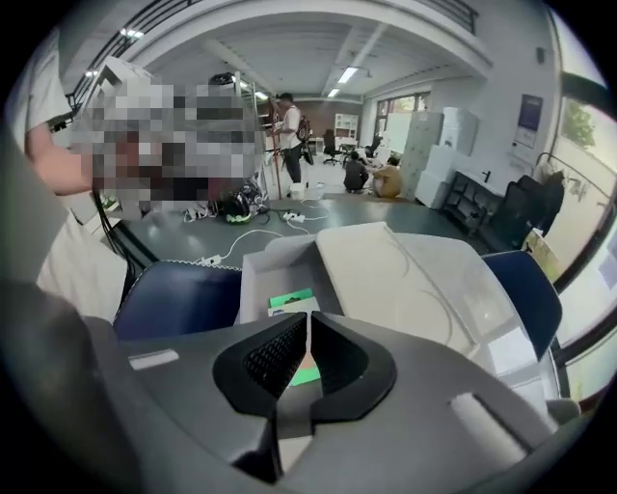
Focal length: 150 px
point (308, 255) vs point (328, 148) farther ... point (328, 148)
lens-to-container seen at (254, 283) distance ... 0.241 m
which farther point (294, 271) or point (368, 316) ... point (294, 271)
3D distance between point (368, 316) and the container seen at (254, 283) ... 0.190 m
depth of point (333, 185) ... 2.956 m
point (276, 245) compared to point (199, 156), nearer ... point (199, 156)
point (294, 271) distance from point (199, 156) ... 0.220 m
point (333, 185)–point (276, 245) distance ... 2.953 m
